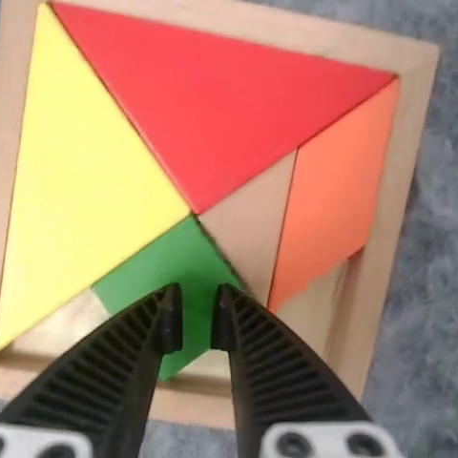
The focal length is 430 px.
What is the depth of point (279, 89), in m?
0.13
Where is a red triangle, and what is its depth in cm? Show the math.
Location: (220, 107)
Edge pixels: (188, 201), (223, 37)
Size in the image = sqrt((223 - 188)**2 + (201 - 37)**2) = 168 px
Actual size ~ 4.8 cm
Depth = focal length * actual size / size in the image = 430 * 4.8 / 168 = 12.3 cm
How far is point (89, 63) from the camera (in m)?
0.12
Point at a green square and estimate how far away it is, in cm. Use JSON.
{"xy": [182, 257], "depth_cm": 12.9}
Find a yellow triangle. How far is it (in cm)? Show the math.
Location: (95, 197)
Edge pixels: (16, 176), (181, 198)
Size in the image = sqrt((181 - 16)**2 + (198 - 176)**2) = 166 px
Actual size ~ 4.8 cm
Depth = focal length * actual size / size in the image = 430 * 4.8 / 166 = 12.4 cm
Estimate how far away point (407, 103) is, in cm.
12.8
